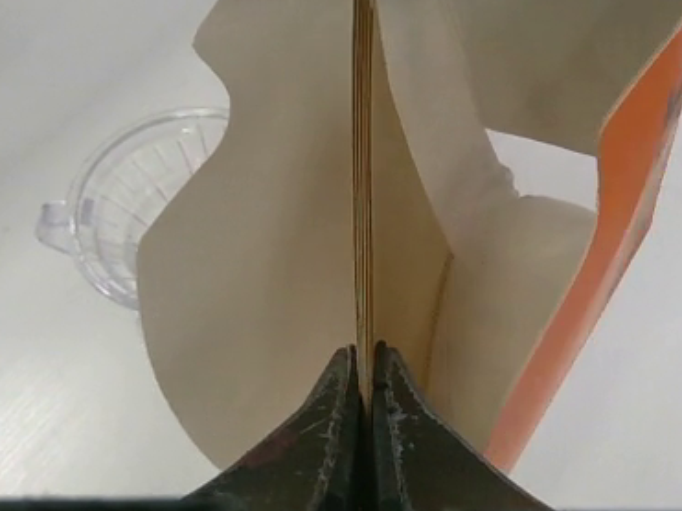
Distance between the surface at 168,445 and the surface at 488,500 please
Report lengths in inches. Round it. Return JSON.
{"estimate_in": 17}
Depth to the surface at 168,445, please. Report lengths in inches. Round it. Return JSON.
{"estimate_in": 19}
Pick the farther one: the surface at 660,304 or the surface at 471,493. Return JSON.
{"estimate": "surface at 660,304"}
